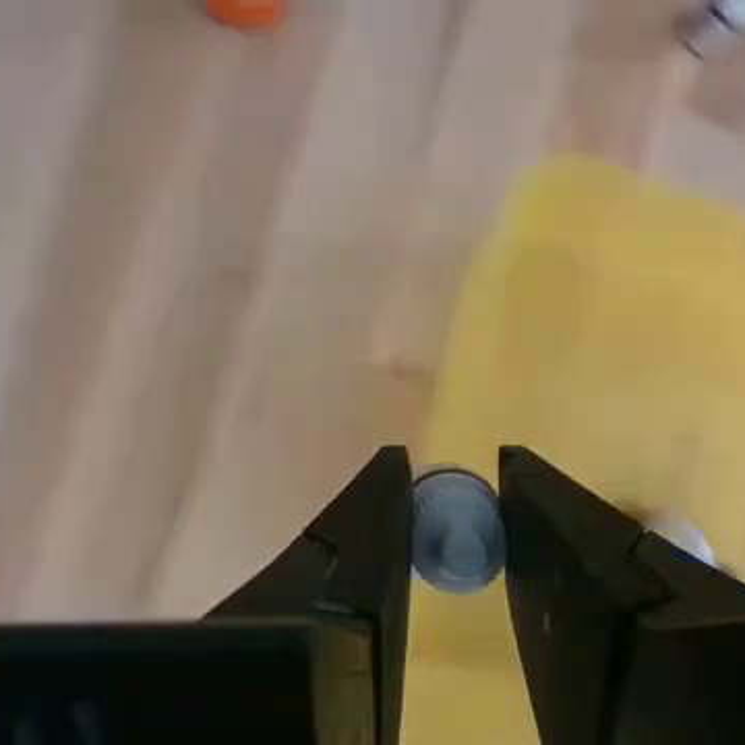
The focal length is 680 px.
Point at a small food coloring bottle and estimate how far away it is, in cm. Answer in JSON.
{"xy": [456, 530], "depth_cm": 9.8}
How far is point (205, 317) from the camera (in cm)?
24.4
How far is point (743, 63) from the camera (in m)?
0.288
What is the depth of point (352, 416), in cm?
25.2
